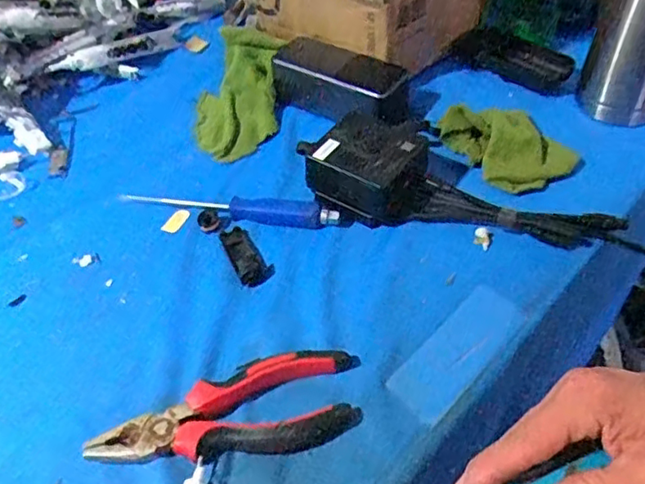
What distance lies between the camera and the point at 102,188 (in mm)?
533

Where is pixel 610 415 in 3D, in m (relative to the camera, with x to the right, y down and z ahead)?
(0.133, 0.081, 0.278)

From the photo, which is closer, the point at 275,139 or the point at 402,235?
the point at 402,235

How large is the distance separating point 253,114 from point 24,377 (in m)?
0.30

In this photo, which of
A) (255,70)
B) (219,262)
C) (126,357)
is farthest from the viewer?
(255,70)

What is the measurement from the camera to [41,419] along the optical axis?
0.38 metres

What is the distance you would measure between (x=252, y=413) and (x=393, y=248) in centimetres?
17.0

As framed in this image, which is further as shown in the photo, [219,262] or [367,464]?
[219,262]

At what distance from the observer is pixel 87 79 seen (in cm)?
64.5

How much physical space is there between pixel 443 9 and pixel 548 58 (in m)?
0.12

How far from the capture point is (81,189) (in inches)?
21.01

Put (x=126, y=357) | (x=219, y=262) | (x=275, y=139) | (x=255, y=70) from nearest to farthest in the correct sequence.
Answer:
(x=126, y=357) → (x=219, y=262) → (x=275, y=139) → (x=255, y=70)

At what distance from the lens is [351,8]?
54.5 cm

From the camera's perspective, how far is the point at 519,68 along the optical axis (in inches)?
24.44

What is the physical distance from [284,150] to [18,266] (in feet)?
0.78

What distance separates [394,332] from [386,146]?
0.487 ft

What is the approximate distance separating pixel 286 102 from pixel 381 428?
13.51 inches

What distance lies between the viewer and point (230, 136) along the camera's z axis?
1.826ft

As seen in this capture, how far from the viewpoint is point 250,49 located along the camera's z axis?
0.63 metres

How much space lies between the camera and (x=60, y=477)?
360 millimetres

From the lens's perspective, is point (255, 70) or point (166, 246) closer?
point (166, 246)

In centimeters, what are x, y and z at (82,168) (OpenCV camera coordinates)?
(-22.0, -6.7, 55.2)

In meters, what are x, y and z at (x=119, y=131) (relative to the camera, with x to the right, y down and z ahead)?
(-0.199, -0.108, 0.588)
